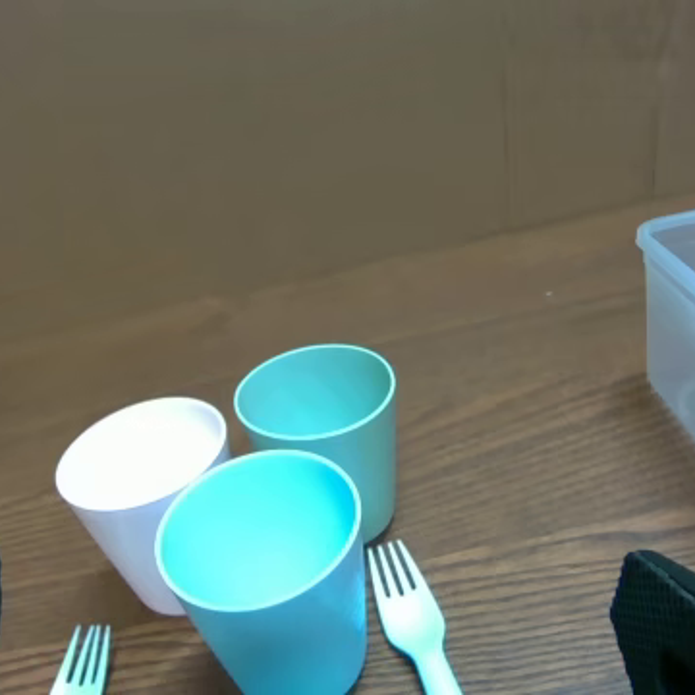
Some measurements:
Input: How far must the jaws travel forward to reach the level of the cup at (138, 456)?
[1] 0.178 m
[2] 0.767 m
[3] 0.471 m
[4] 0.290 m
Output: [1]
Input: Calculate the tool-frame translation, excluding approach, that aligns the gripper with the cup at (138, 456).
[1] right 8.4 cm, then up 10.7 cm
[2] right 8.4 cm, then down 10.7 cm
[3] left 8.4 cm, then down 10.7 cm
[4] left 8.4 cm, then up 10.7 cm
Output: [3]
